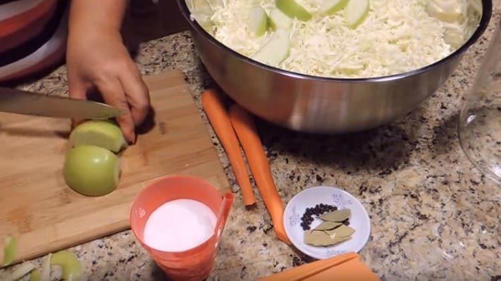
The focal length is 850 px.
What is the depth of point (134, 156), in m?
1.07
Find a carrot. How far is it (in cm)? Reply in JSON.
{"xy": [259, 167], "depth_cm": 104.2}
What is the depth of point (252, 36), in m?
1.06
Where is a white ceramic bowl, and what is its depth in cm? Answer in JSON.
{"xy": [329, 199], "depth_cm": 101.7}
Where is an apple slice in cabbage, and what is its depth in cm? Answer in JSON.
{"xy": [274, 49], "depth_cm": 101.5}
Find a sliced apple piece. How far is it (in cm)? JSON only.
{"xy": [98, 135], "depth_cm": 104.2}
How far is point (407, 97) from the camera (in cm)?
95.7
